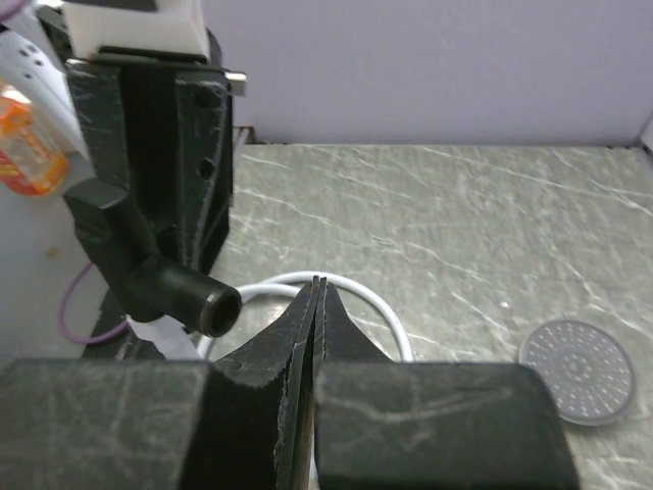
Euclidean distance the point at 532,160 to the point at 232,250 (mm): 535
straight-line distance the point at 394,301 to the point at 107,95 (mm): 439
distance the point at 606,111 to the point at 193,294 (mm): 804
